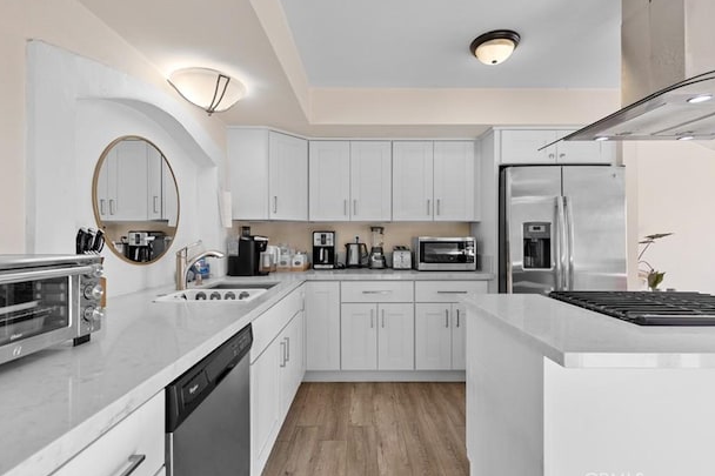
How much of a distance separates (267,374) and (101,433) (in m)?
1.34

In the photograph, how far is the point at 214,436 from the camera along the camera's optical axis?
1.21 m

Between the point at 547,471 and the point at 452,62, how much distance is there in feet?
8.45

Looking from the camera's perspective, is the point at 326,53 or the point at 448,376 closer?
the point at 326,53

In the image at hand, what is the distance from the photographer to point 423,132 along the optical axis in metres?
3.42

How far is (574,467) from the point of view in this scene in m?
1.05

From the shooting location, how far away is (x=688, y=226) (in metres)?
3.98

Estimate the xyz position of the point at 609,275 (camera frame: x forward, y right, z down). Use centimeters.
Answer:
(308, 204, 30)

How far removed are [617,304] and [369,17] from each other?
194cm

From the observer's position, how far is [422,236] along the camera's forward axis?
3.64m

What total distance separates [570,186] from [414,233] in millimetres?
1475

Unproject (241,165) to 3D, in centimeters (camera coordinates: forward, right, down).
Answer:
(328, -98, -62)

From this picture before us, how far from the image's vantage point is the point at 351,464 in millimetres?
2077

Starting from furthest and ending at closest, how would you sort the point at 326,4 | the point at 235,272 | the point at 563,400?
the point at 235,272, the point at 326,4, the point at 563,400

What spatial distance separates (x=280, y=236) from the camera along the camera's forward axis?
3.87m

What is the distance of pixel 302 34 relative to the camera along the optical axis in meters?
2.40

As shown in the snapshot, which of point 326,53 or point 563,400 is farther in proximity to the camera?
point 326,53

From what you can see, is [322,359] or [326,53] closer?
[326,53]

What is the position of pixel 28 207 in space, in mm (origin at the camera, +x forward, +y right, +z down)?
(1287, -1090, -101)

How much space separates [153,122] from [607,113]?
136 inches

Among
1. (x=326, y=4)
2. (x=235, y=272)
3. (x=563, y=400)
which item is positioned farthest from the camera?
(x=235, y=272)

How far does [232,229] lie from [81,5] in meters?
2.15

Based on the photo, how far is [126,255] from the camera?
79.7 inches
